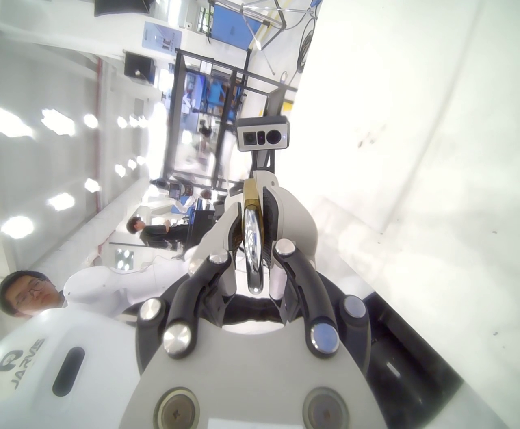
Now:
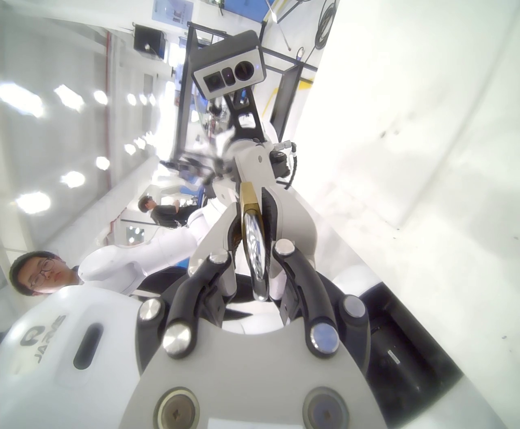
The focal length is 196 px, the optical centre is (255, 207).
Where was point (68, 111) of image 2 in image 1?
[56, 135]
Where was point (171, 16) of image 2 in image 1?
[160, 44]
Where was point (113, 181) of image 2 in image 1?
[102, 203]
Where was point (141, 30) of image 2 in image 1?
[132, 57]
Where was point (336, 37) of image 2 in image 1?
[314, 59]
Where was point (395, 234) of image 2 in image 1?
[379, 239]
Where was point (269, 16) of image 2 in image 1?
[254, 44]
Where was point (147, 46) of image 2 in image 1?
[137, 72]
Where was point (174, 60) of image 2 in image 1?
[163, 85]
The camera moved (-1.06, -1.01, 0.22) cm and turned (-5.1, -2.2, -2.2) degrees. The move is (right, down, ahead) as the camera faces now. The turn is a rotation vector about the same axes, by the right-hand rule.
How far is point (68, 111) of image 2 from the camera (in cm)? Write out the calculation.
In image 1: (56, 135)
Lens distortion: too large to triangulate
Depth ≈ 348.2 cm
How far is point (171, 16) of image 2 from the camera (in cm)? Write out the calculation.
In image 1: (160, 44)
Lens distortion: too large to triangulate
Depth ≈ 346.4 cm
